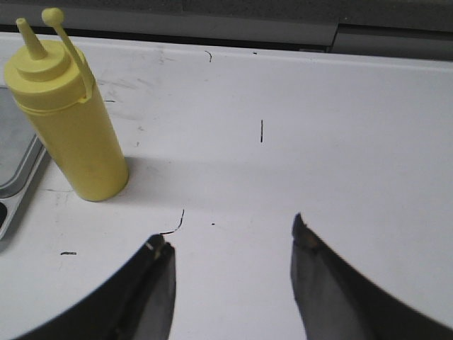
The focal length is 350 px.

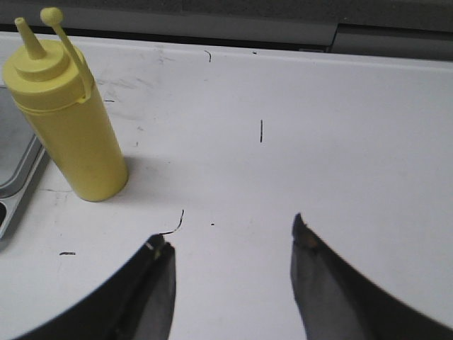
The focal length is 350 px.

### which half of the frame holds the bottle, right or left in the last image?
left

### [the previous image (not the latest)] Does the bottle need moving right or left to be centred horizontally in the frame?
right

